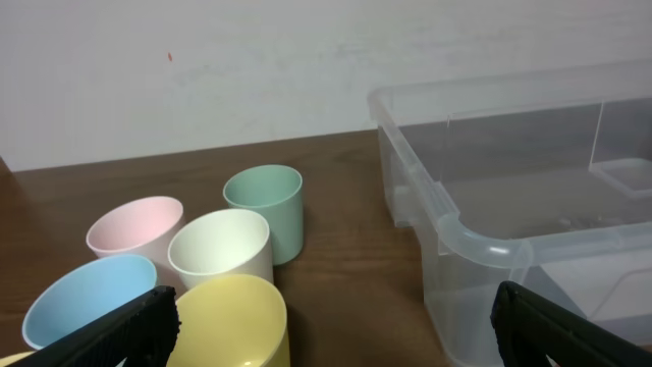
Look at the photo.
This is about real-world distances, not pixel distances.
What's the straight distance from the point at (x=290, y=346) over to the point at (x=139, y=284)?
That's roughly 127 millimeters.
What's the straight distance from the point at (x=261, y=153) over to the point at (x=77, y=166)?
That's roughly 339 millimeters.
What's the straight distance from the point at (x=152, y=114) over to the point at (x=620, y=73)?
That's roughly 658 millimeters.
Is the point at (x=375, y=187) or is the point at (x=77, y=166) the farther one from the camera?
Looks like the point at (x=77, y=166).
From the viewpoint of this shot, is the point at (x=152, y=114) under 700 millimeters away? Return a boolean.
True
For my depth test, please say which of the point at (x=290, y=346) and the point at (x=261, y=153) is the farther object.
The point at (x=261, y=153), I'd say.
What's the depth to the point at (x=620, y=73)?
I'd estimate 366 millimeters.
Checking: how far is the point at (x=139, y=284) from my camera right now?
About 251 millimeters.
